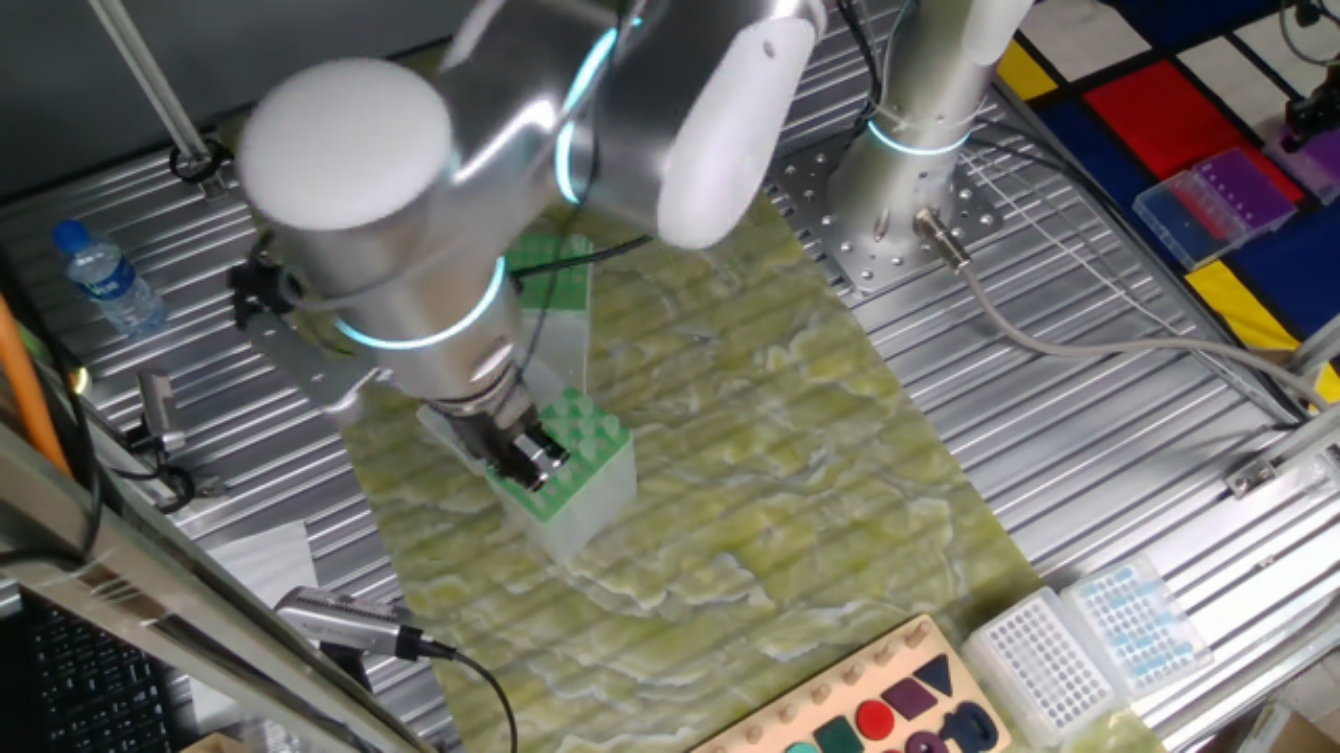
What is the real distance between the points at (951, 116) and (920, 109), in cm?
3.6
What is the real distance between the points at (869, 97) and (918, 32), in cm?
12.1
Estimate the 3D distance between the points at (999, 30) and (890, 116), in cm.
15.8
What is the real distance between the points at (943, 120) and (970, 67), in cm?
7.5
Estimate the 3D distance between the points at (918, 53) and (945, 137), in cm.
11.6
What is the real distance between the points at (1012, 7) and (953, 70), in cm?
8.8
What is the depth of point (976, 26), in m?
0.903
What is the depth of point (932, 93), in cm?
100.0
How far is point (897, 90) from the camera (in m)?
1.022
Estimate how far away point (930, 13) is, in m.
0.930
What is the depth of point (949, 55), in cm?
95.5
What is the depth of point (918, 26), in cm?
95.9
